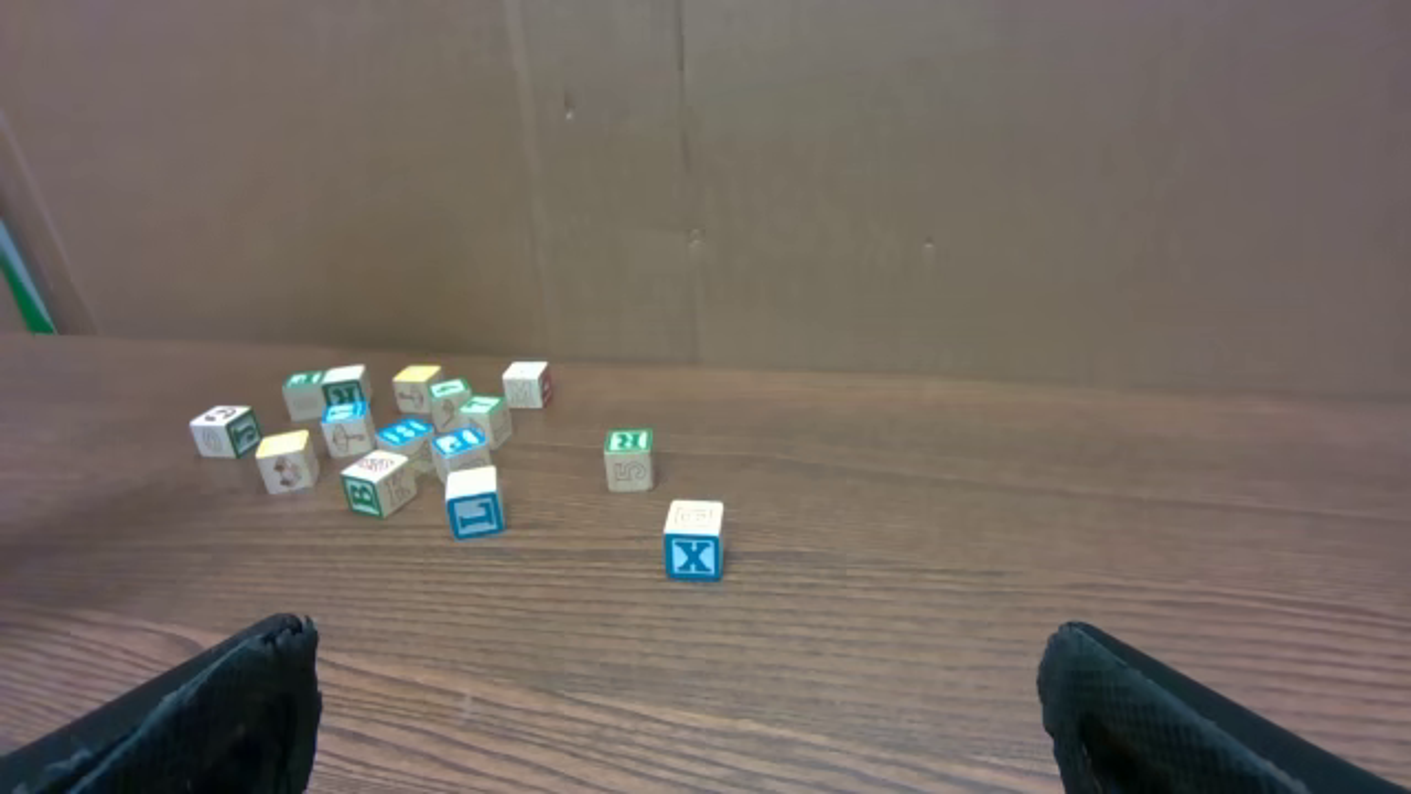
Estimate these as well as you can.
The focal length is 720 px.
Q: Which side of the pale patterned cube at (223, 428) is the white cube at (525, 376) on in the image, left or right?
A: Right.
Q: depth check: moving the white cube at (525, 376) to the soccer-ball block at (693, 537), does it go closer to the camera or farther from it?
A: Closer.
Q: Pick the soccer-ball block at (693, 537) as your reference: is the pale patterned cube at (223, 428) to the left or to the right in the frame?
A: Left.
